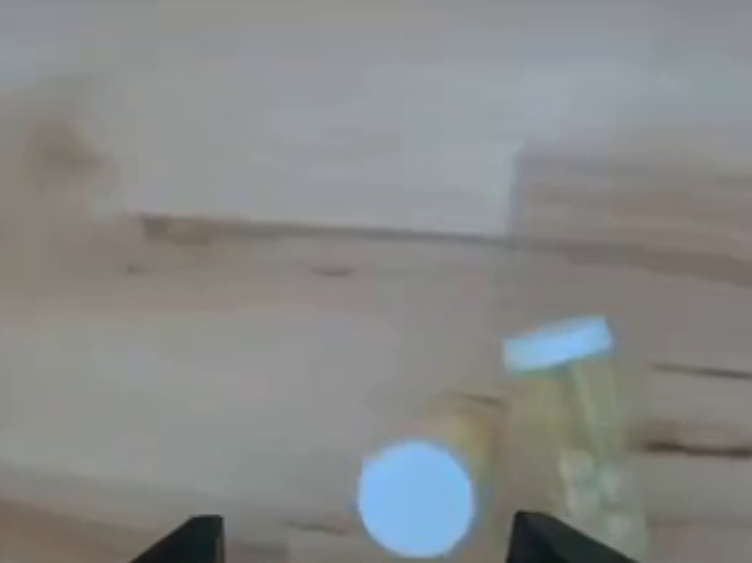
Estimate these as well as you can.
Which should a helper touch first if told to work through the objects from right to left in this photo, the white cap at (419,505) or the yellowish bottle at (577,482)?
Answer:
The yellowish bottle.
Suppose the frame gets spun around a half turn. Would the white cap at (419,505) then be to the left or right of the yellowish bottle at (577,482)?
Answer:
Right.
